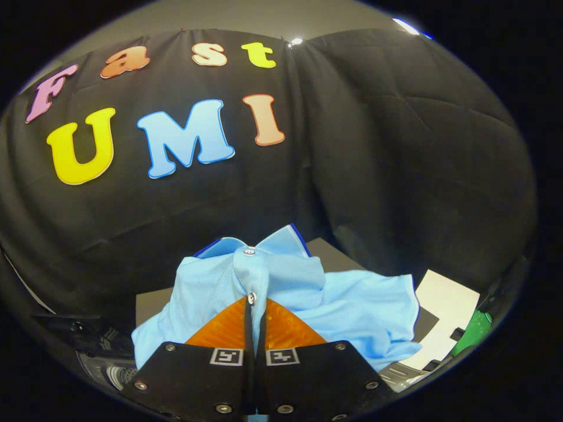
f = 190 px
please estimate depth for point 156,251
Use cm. 65.6 cm.
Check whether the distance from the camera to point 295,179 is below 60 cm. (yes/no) No.
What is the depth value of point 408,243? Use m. 0.765 m.
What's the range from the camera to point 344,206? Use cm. 92.7 cm.
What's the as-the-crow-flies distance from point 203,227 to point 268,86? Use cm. 85.6 cm.
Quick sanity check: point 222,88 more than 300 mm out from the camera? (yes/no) Yes.
